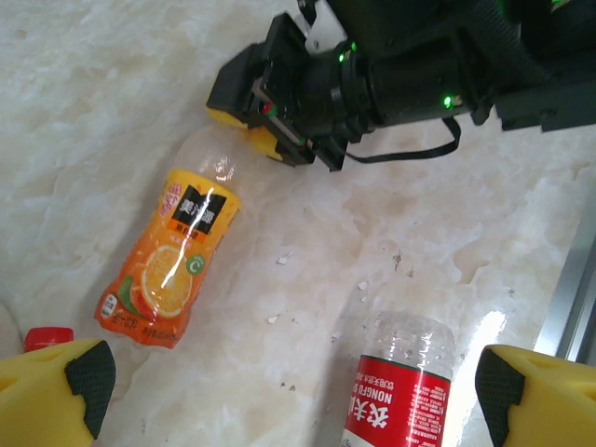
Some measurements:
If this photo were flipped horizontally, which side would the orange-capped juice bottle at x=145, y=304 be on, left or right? Right
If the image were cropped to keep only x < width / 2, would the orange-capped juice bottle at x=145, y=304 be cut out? No
